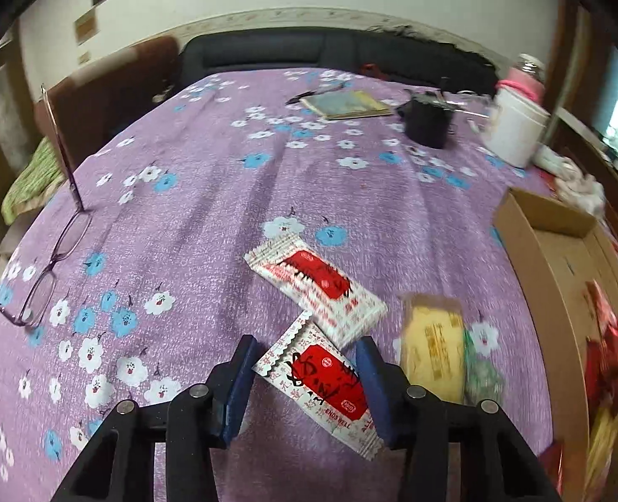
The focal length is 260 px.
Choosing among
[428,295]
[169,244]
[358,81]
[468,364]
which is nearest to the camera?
[468,364]

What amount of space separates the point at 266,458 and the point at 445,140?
342 mm

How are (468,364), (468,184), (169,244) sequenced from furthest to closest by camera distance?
(468,184) > (169,244) > (468,364)

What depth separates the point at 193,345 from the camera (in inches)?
4.67

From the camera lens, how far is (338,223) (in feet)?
0.57

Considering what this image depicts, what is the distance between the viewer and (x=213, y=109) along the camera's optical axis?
0.32 m

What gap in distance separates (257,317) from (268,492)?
0.09m

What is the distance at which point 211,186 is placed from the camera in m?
0.20

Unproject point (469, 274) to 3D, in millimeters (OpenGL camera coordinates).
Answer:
(110, -14, -152)

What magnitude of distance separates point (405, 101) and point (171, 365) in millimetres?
464

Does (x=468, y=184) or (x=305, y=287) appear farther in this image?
(x=468, y=184)

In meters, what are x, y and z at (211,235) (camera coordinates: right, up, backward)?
(-0.065, 0.012, -0.164)

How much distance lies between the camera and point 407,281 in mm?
147

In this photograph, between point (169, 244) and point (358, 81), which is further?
point (358, 81)

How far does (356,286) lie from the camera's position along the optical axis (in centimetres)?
13.6

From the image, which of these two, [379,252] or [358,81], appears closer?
[379,252]

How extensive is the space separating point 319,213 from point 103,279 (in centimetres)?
16.4

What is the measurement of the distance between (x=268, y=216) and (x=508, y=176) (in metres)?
0.30

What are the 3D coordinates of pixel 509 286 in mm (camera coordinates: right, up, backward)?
(148, -22, -146)

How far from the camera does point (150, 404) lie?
0.10m

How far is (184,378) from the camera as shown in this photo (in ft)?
0.35

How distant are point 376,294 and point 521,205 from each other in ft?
0.53

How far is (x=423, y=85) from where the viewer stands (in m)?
1.03
